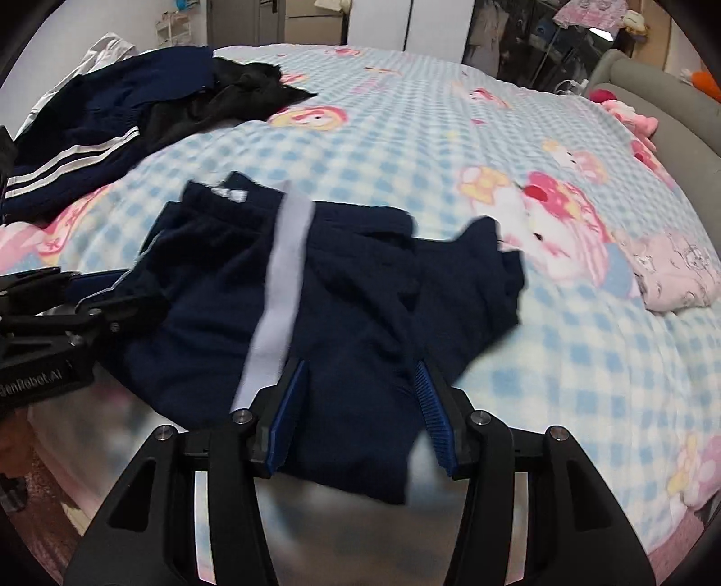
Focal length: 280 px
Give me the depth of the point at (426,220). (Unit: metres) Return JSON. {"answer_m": 0.20}
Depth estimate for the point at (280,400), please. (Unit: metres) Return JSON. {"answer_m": 0.08}
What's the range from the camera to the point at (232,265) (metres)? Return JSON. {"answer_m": 0.13}
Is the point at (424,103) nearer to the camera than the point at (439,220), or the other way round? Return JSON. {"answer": "point at (439,220)"}
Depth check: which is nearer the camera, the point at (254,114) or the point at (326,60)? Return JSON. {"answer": "point at (254,114)"}
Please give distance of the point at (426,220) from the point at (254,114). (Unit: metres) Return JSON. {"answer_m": 0.29}
